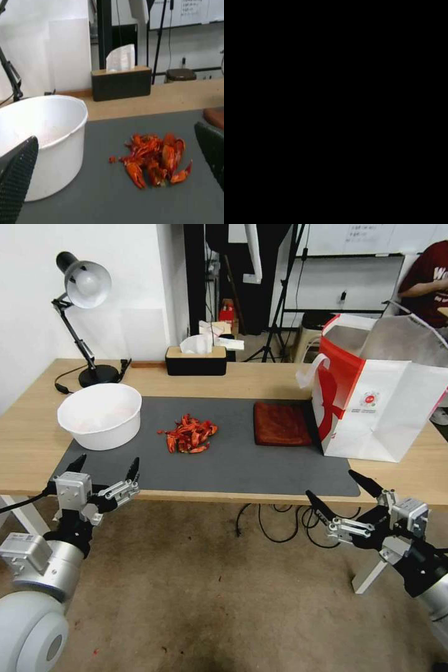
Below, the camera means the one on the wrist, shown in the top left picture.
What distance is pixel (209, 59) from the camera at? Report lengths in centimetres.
It's roughly 291.4 cm from the lens.
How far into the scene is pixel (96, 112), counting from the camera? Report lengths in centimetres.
Looks like 63.6 cm.
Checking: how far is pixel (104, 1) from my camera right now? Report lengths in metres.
Roughly 0.859 m.
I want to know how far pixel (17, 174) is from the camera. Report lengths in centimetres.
Pixel (17, 174) sits about 12.3 cm away.
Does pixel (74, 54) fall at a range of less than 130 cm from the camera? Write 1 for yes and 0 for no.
1
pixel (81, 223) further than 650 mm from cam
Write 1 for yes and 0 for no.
0
